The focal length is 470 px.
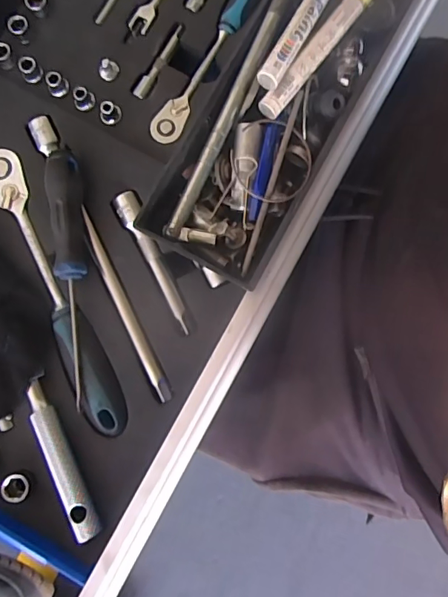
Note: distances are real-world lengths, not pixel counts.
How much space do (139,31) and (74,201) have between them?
0.162 meters

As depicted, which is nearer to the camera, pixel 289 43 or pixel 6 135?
pixel 289 43

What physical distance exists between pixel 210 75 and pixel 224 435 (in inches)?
11.94

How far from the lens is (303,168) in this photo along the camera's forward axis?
35.0cm

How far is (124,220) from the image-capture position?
370 millimetres

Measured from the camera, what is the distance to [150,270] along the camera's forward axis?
14.47 inches

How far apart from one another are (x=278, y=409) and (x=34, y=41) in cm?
36.4

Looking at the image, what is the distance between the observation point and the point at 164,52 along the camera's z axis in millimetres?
394

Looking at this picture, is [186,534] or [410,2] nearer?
[410,2]

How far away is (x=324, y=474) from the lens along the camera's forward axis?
0.371 meters

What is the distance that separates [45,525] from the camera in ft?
1.103

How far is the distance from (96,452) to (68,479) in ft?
0.084

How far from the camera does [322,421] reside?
1.209 feet

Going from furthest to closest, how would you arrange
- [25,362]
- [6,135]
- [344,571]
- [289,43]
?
1. [344,571]
2. [6,135]
3. [25,362]
4. [289,43]

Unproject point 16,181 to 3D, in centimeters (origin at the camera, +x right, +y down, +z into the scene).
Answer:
(-16.5, -9.3, 37.7)

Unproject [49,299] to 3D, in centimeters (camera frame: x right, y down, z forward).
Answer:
(-13.3, 0.1, 36.1)

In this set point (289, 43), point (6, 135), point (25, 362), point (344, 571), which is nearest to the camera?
point (289, 43)

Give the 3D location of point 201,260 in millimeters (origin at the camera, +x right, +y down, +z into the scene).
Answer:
(-15, -26, 326)

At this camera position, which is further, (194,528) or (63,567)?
(194,528)

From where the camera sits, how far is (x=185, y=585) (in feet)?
3.735

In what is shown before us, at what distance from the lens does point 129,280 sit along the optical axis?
36.8cm

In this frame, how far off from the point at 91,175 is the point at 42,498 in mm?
245

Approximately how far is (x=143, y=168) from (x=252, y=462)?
0.842 feet
